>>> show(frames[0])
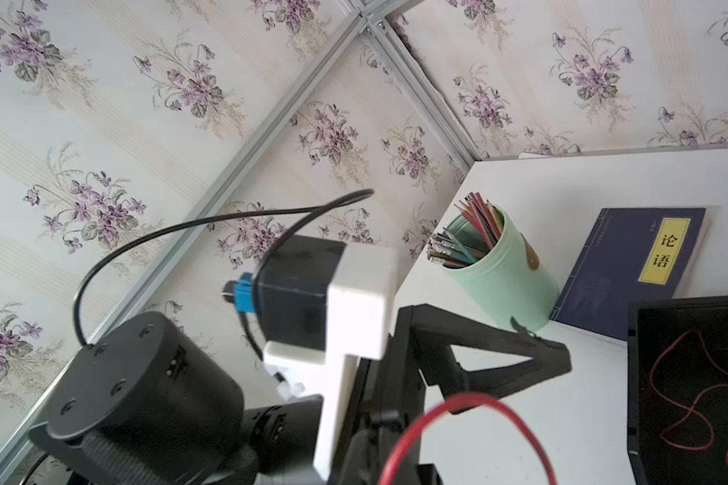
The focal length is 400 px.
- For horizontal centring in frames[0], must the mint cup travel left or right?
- Left
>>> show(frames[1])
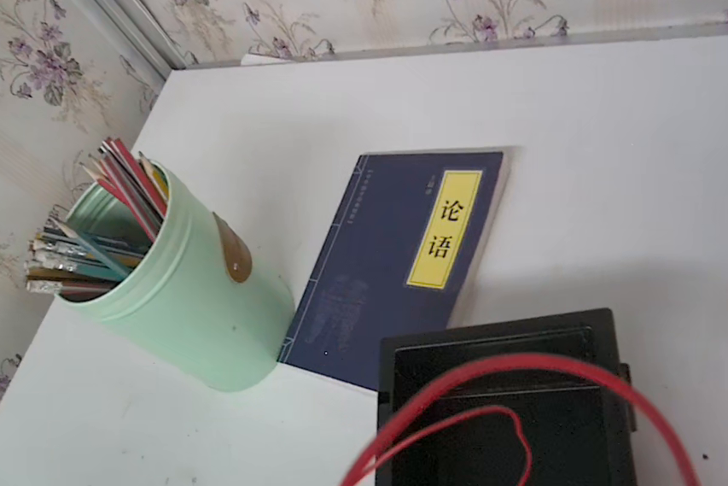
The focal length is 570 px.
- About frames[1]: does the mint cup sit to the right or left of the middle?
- Left
